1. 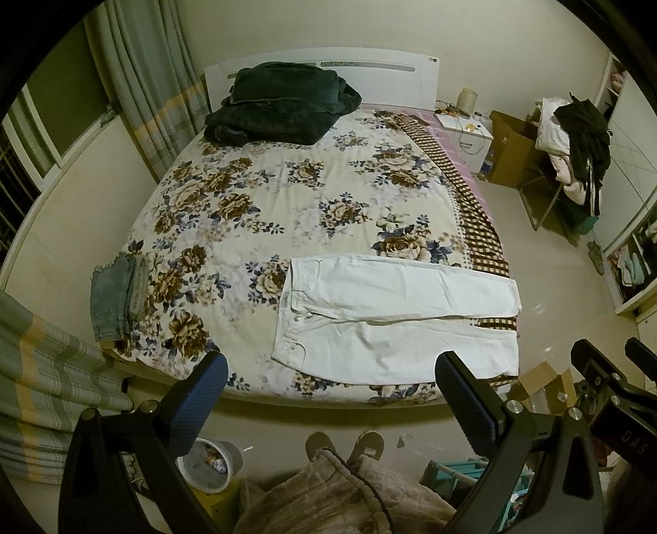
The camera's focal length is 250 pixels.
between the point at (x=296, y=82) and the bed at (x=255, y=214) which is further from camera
The point at (x=296, y=82)
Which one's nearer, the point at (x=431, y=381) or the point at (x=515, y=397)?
The point at (x=431, y=381)
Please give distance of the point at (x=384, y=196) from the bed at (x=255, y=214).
About 55.8 centimetres
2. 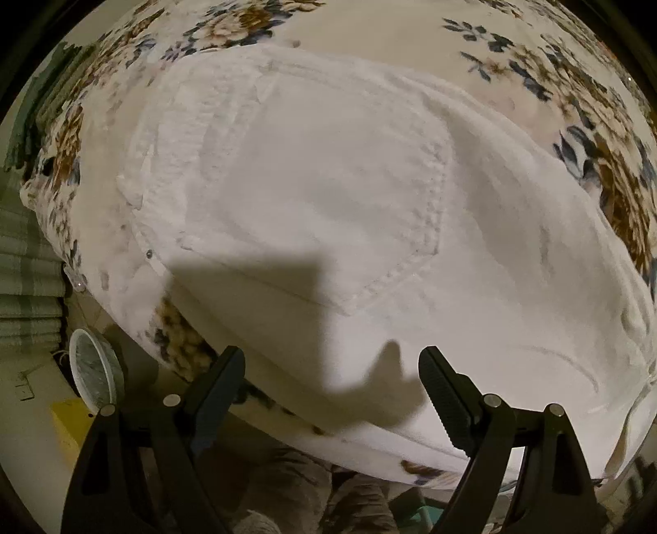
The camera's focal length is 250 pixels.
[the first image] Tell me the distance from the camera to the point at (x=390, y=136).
About 131.6 centimetres
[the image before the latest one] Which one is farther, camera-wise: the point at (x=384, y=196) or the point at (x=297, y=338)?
The point at (x=384, y=196)
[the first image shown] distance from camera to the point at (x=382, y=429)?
About 103.5 centimetres
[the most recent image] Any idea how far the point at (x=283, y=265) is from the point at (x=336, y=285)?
About 3.7 centimetres
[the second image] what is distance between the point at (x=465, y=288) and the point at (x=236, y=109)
About 21.8 centimetres
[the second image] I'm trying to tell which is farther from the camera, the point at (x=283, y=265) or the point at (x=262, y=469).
The point at (x=262, y=469)
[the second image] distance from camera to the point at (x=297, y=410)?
About 17.8 centimetres
